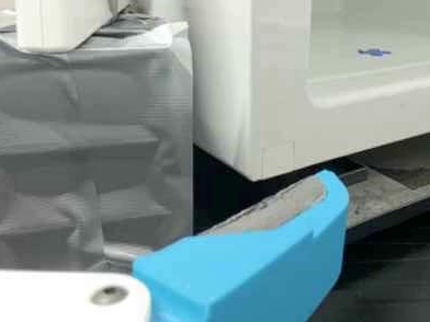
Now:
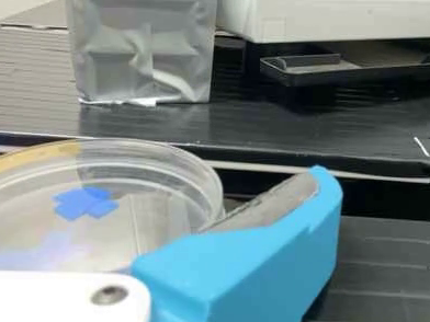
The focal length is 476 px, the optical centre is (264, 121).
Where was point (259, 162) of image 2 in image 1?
out of view
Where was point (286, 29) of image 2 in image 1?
[295, 153]
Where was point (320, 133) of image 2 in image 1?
out of view
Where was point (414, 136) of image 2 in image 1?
out of view
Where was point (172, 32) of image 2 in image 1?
[129, 188]
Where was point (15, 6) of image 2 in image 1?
out of view
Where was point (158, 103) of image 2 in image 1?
hidden
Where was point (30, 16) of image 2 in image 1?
out of view
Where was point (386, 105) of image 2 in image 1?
out of view
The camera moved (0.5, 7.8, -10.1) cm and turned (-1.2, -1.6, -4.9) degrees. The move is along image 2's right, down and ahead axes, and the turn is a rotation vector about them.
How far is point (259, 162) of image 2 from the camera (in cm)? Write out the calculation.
In image 1: out of view, so can't triangulate
Depth by eye ~ 26.7 cm
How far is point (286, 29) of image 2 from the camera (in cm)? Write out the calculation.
In image 1: (295, 153)
Lens distortion: small
Without the rotation = (295, 153) rotated by (1.2, 1.6, 4.9) degrees = (306, 146)
Parallax in y = 146 - 29 = 117 px
Pixels from centre = 146 - 121 = 25 px
Depth = (focal length * move down - pixels from centre * move ahead) / parallax = (476 * 7.8 - 25 * (-10.1)) / 117 = (3712.8 - (-252.5)) / 117 = 3965.3 / 117 = 33.9 cm
